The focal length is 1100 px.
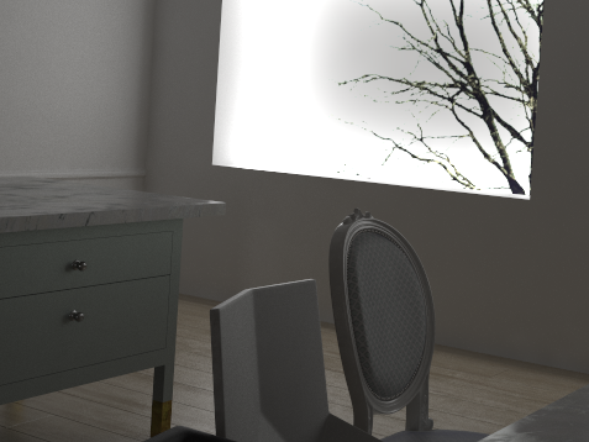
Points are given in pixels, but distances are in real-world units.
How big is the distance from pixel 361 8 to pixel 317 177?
3.13 ft

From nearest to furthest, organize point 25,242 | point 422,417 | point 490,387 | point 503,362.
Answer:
point 422,417, point 25,242, point 490,387, point 503,362

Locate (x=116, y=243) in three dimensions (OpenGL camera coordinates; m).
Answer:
(-0.50, -0.06, -3.08)

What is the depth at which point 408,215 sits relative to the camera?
5008 millimetres

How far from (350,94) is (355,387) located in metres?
3.66

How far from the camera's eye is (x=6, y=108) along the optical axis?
506 cm

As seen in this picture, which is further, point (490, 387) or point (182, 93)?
point (182, 93)

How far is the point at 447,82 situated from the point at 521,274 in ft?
3.63

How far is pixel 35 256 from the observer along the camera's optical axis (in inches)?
112

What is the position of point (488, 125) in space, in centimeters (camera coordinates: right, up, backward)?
(93, 46, -520)

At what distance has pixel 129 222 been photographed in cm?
311

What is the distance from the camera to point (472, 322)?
4.85 meters

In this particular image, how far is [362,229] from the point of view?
7.29ft

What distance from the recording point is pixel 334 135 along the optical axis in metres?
5.69

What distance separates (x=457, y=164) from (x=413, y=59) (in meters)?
0.58

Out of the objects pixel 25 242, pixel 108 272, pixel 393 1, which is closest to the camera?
pixel 25 242

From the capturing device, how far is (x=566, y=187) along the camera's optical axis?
457 cm

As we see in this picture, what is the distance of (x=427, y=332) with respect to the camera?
2334 millimetres

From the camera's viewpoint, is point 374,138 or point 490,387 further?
point 374,138

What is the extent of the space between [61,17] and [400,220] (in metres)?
1.91

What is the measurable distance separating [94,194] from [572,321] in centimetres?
224

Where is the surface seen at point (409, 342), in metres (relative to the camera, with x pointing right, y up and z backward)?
(0.24, -0.25, -2.26)

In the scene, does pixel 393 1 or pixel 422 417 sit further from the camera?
pixel 393 1
